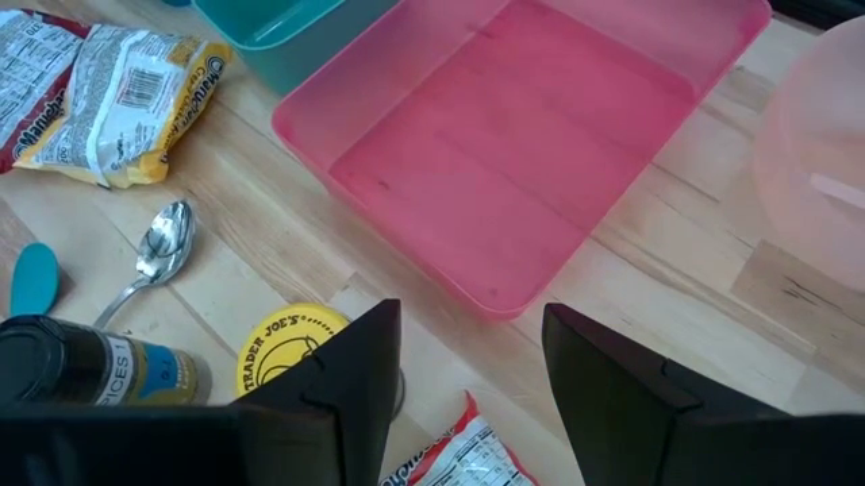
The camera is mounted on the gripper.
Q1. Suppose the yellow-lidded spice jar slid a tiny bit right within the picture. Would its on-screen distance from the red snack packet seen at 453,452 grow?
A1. no

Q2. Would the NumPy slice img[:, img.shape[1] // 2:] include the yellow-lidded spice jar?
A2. no

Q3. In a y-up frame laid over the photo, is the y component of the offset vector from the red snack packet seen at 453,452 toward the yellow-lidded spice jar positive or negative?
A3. positive

